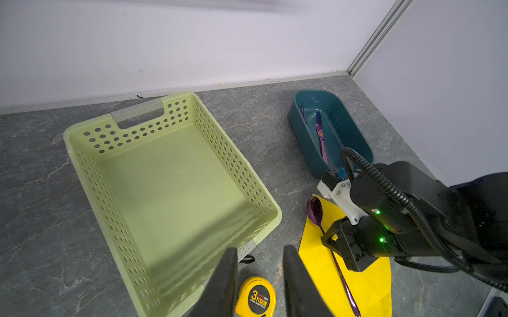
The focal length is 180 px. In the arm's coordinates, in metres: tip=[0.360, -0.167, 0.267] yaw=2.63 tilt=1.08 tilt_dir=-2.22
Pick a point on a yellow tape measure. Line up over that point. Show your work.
Yellow tape measure: pixel (256, 296)
Spot straight below the gripper: (218, 277)
Offset right in the image ~ 0.059 m
Offset up in the image ~ -0.024 m
Image right, in the arm's axes = (cos(yaw), sin(yaw)) = (cos(2.63), sin(2.63)) = (-0.872, 0.490)
Image up, in the arm's axes = (-sin(yaw), cos(yaw)) = (-0.490, -0.872)
Move = offset right * image right + offset up * image up = 0.059 * (-0.872, 0.490) + (-0.024) * (-0.490, -0.872) = (-0.040, 0.050) m
Goal = tip + move = (0.360, -0.167) + (-0.040, 0.050) = (0.320, -0.117) m
Distance to move = sqrt((-0.040)**2 + 0.050**2) = 0.064 m
Lined up before moving (within 0.02 m)? 0.064 >= 0.02, so no
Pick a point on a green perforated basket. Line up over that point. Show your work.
Green perforated basket: pixel (182, 201)
Spot straight below the gripper: (218, 277)
Offset right in the image ~ -0.079 m
Offset up in the image ~ 0.112 m
Image right, in the arm's axes = (cos(yaw), sin(yaw)) = (cos(2.63), sin(2.63)) = (-0.872, 0.490)
Image up, in the arm's axes = (-sin(yaw), cos(yaw)) = (-0.490, -0.872)
Move = offset right * image right + offset up * image up = -0.079 * (-0.872, 0.490) + 0.112 * (-0.490, -0.872) = (0.014, -0.136) m
Goal = tip + move = (0.360, -0.167) + (0.014, -0.136) = (0.374, -0.303) m
Distance to move = sqrt(0.014**2 + (-0.136)**2) = 0.137 m
Lined up before moving (within 0.02 m)? 0.137 >= 0.02, so no
